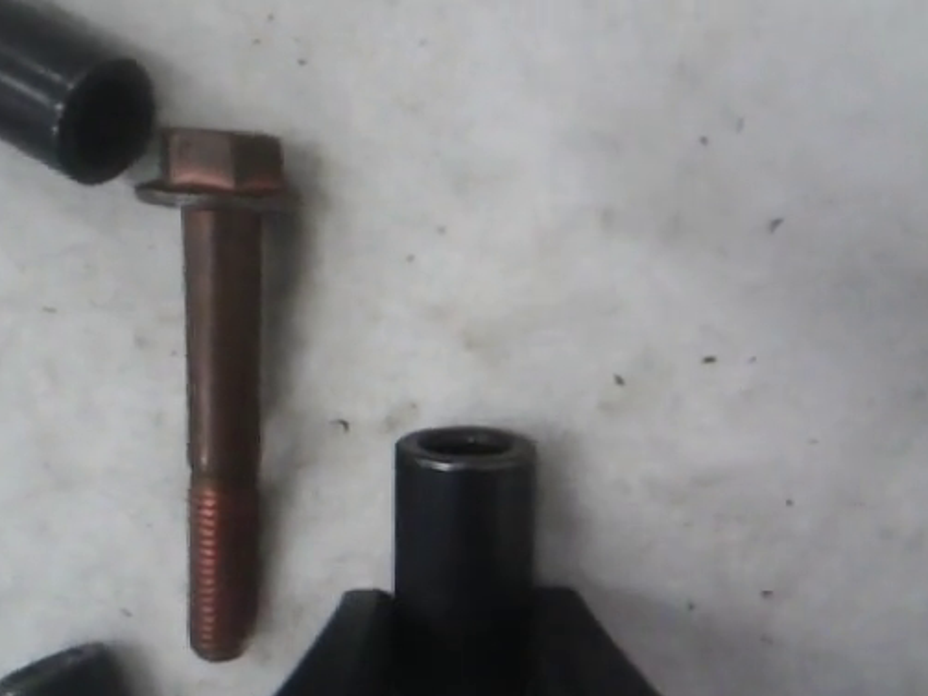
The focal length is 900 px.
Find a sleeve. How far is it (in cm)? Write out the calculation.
Location: (462, 527)
Opposite edges: (395, 575), (531, 578)
Apparent span = sqrt((531 - 395)^2 + (578 - 575)^2) = 136 px
True span: about 1.7 cm
Distance = focal length * true span / apparent span = 900 * 1.7 / 136 = 11.2 cm
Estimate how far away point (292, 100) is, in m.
0.118
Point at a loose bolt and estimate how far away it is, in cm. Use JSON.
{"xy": [224, 396], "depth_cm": 11.8}
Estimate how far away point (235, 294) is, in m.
0.115
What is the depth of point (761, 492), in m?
0.111
